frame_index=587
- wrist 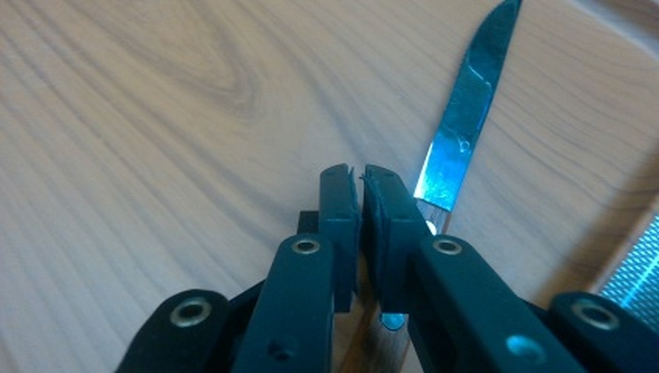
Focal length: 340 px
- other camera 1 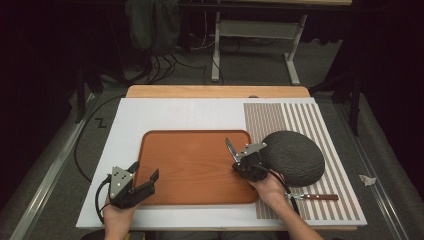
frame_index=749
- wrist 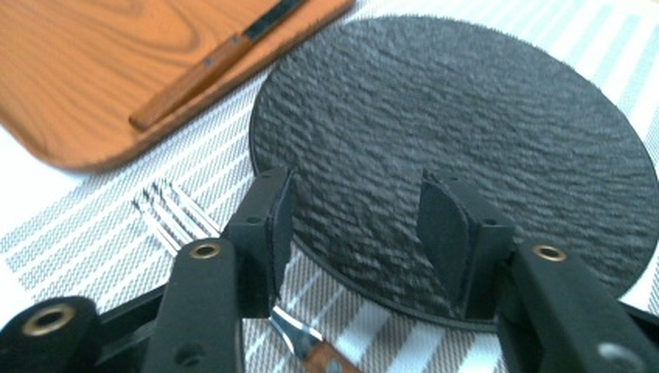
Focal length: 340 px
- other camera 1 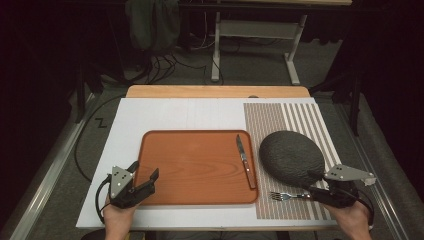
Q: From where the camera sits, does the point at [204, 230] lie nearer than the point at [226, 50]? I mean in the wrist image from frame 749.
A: Yes
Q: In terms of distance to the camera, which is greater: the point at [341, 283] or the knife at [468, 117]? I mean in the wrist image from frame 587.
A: Probably the knife at [468, 117].
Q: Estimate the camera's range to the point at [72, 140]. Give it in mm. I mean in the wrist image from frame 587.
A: Depth: 119mm.
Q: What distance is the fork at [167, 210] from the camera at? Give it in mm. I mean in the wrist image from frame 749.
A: Looks like 171mm.
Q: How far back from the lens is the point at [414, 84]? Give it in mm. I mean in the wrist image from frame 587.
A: The point at [414, 84] sits about 130mm away.
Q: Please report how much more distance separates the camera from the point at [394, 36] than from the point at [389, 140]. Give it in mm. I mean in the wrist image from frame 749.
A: Close to 39mm.
